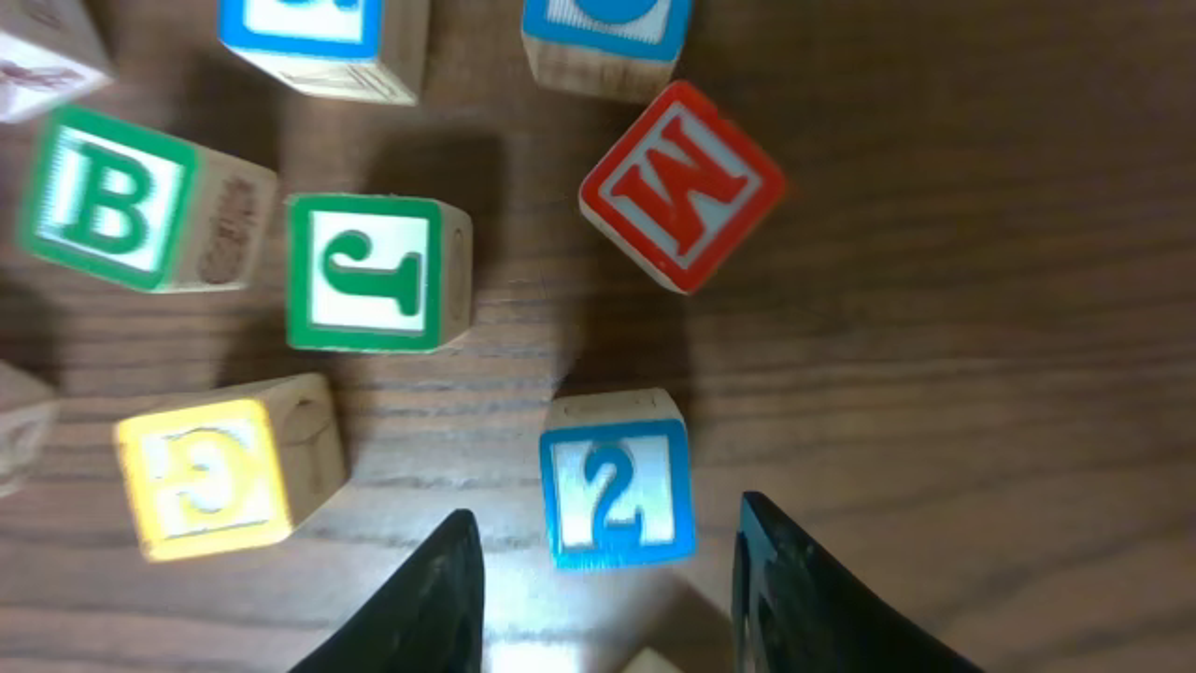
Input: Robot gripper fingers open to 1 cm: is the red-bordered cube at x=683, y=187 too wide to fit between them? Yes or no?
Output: yes
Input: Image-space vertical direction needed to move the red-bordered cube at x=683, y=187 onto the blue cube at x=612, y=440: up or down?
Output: down
